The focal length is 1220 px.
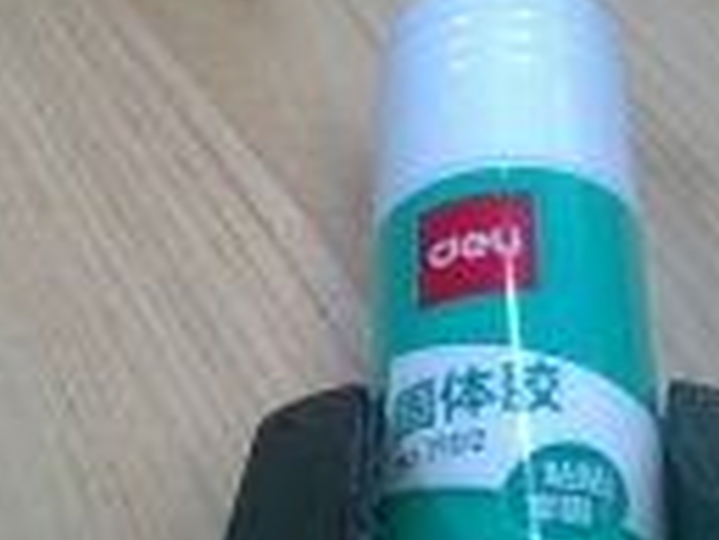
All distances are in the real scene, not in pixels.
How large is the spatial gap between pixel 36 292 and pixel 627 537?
0.256 ft

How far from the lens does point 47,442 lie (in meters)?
0.124

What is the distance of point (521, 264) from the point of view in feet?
0.306

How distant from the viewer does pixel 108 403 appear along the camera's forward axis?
12.6 cm

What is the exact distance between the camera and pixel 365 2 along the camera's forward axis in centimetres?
15.9

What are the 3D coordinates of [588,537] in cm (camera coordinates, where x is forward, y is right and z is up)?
(8.0, 1.6, -1.8)

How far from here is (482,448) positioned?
8.4 cm

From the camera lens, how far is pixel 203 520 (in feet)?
0.383

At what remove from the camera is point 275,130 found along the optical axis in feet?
0.483

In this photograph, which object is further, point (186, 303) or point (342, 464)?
point (186, 303)

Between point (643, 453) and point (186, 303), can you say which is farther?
point (186, 303)

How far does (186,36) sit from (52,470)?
62 mm

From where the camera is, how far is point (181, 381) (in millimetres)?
127

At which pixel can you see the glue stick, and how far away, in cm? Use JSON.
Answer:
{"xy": [521, 503], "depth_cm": 8.1}

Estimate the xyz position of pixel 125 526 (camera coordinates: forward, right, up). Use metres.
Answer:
(0.117, -0.023, -0.025)

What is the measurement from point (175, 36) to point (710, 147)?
2.66 inches
